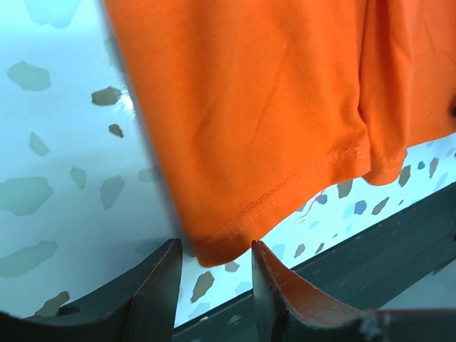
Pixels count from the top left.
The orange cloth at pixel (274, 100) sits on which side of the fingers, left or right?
right
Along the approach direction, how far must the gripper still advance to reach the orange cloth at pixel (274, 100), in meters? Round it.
0.04
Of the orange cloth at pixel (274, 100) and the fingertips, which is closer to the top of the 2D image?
the orange cloth at pixel (274, 100)
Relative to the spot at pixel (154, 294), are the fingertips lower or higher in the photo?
higher
